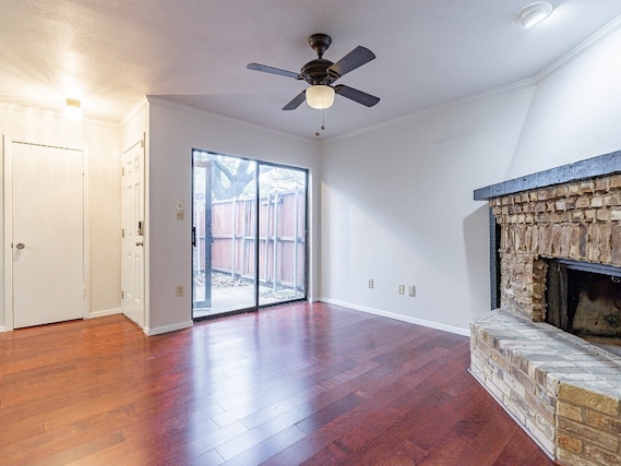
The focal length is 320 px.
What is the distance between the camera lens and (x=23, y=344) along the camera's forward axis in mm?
3254

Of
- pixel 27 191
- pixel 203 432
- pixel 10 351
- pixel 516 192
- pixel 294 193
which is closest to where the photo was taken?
pixel 203 432

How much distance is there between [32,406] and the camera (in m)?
2.12

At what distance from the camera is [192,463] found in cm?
158

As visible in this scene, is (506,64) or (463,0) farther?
(506,64)

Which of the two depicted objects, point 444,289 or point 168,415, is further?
point 444,289

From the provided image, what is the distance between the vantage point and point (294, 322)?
12.7 ft

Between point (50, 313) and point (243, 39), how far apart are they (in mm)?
3818

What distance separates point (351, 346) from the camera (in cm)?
306

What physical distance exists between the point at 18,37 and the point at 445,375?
3.96 meters

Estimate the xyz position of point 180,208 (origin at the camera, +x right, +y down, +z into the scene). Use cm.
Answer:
(-146, -27, 371)

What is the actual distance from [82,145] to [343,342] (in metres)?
3.92

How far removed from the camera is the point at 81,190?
4.09 metres

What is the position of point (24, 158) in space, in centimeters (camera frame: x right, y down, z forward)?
(-321, -84, 377)

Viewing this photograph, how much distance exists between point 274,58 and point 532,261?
2.56m

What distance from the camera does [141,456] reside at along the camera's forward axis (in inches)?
63.9

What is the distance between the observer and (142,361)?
2777 millimetres

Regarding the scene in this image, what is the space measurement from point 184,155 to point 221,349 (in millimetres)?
2171

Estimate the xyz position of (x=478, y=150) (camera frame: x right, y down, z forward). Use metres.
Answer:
(1.72, -0.85, 3.21)

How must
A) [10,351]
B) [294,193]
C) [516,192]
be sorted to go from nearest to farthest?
[516,192], [10,351], [294,193]

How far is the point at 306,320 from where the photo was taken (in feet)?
13.0

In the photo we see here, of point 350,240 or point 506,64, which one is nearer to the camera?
point 506,64

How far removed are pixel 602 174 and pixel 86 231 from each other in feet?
16.4
